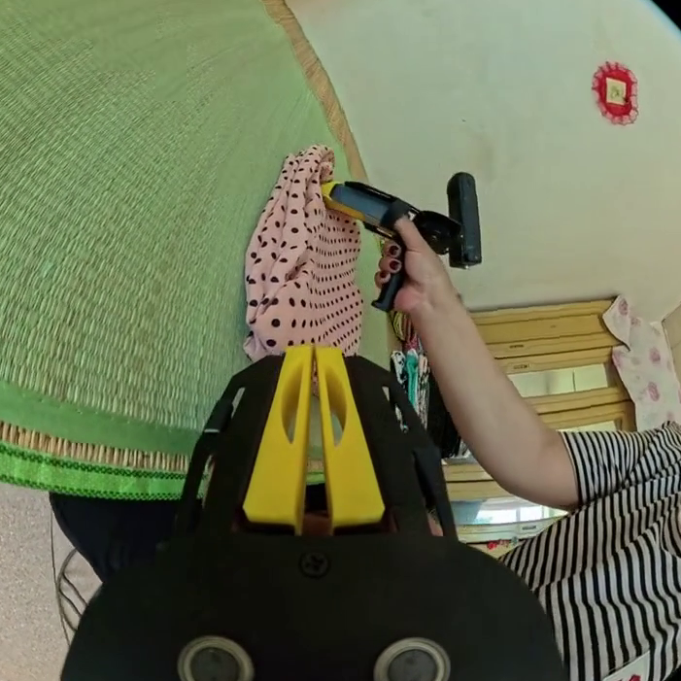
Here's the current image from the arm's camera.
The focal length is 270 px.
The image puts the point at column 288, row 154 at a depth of 13 inches.
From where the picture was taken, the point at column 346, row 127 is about 28 inches away.
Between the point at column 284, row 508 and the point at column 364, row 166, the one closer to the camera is the point at column 284, row 508.
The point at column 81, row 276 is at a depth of 4 inches.
